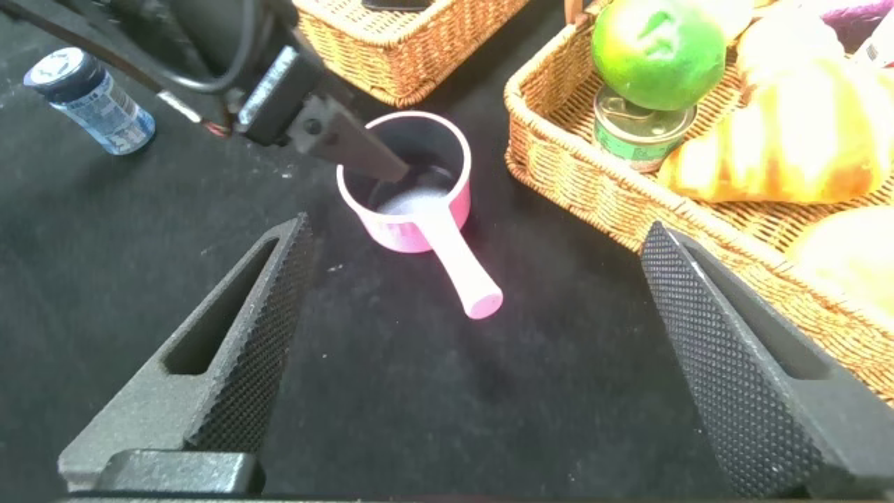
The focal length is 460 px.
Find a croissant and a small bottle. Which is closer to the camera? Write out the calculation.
Croissant: pixel (799, 147), depth ≈ 24.8 cm
Small bottle: pixel (70, 77), depth ≈ 34.2 cm
Compare the depths: 24.8 < 34.2
Closer: croissant
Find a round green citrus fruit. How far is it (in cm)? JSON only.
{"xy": [660, 44], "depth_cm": 25.2}
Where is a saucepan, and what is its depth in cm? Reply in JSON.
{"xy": [405, 203], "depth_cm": 34.3}
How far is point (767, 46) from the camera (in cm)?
32.0
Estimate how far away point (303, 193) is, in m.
0.359
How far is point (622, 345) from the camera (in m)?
0.280
